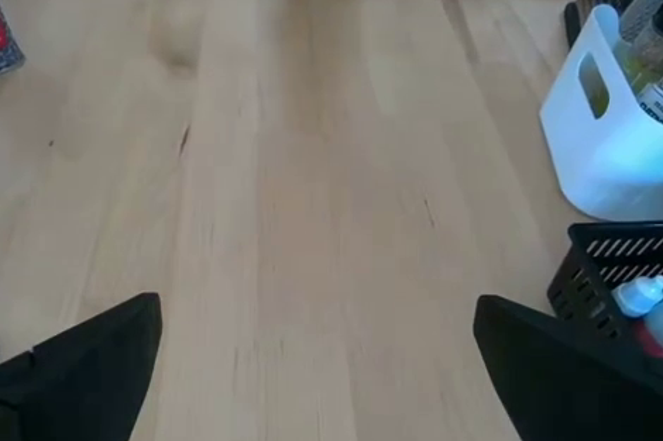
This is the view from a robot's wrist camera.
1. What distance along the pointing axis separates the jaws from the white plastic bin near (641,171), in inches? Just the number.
6.8
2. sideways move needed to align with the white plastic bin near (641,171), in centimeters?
20.5 to the right
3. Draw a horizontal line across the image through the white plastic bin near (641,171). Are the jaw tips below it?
yes
